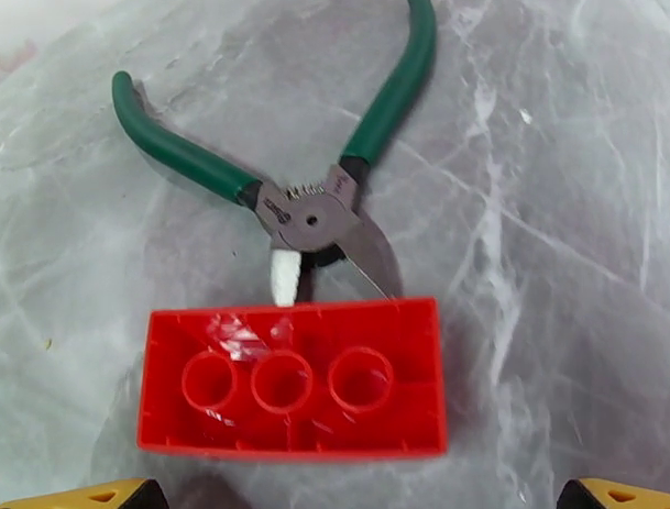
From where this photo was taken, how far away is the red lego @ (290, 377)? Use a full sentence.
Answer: The red lego @ (290, 377) sits 9.2 cm from the camera.
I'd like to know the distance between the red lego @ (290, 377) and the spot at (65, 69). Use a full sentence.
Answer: The 3D distance between the red lego @ (290, 377) and the spot at (65, 69) comes to 22.1 cm.
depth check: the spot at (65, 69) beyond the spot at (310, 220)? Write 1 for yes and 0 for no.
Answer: 1
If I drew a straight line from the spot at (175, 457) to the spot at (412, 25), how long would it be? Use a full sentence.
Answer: The Euclidean distance from the spot at (175, 457) to the spot at (412, 25) measures 16.5 cm.
